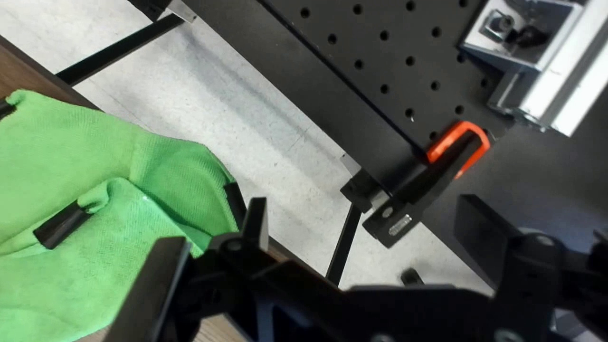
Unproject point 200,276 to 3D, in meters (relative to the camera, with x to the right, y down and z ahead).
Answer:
(-0.033, 0.032, 0.109)

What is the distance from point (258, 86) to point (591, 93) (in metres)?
0.776

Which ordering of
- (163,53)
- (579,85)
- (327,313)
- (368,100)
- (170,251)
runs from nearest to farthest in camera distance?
(327,313) → (170,251) → (579,85) → (368,100) → (163,53)

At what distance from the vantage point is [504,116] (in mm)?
273

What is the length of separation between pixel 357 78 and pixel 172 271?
21.3cm

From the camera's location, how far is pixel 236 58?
0.892 metres

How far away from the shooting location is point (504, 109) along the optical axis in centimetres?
25.1

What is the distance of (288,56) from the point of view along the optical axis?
0.884ft

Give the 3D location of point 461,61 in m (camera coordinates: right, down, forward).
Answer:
(0.121, -0.085, 0.268)

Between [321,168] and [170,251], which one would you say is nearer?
[170,251]

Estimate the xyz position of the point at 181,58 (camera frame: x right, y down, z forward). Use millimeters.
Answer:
(-316, -293, 894)

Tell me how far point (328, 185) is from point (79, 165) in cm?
73.0

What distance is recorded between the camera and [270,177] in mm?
960

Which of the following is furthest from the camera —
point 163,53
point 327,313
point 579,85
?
point 163,53

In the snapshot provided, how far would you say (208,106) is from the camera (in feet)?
3.018

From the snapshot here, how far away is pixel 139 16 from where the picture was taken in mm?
873

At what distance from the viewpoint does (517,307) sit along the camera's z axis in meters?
0.078

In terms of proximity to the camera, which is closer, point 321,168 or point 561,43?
point 561,43

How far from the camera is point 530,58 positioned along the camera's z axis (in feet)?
0.752

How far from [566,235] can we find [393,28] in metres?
0.250

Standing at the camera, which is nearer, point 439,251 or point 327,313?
point 327,313

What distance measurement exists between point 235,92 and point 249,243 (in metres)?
0.845

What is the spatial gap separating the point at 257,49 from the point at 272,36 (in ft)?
0.050
